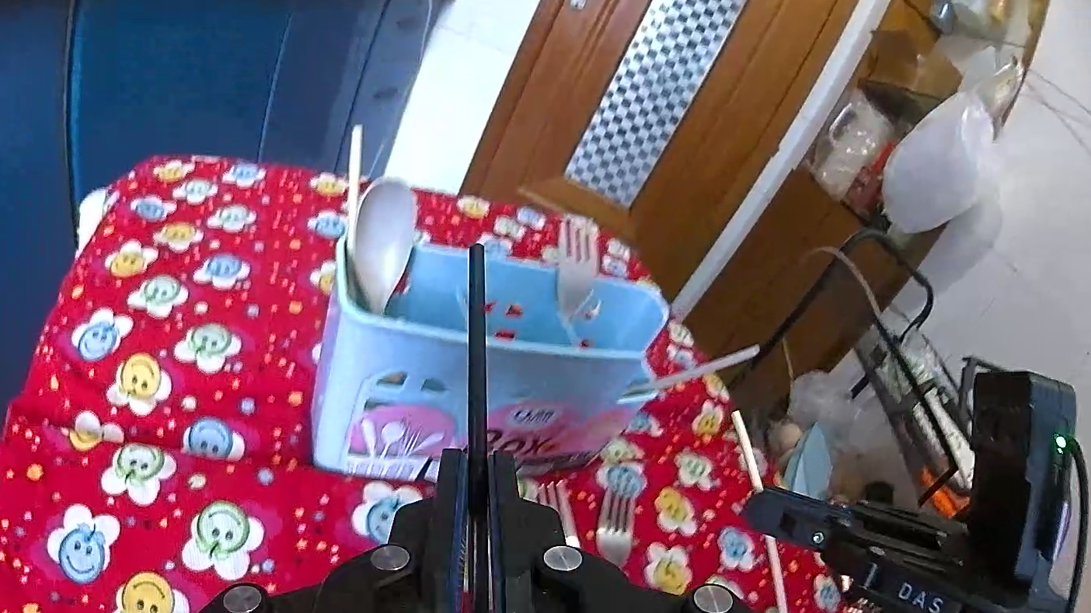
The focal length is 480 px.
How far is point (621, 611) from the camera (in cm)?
6.7
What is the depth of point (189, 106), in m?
0.607
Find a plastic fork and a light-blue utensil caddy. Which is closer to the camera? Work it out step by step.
Plastic fork: pixel (580, 236), depth: about 25.9 cm
Light-blue utensil caddy: pixel (390, 384), depth: about 20.2 cm
Depths: 20.2 < 25.9
Closer to the camera: light-blue utensil caddy
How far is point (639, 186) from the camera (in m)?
1.480
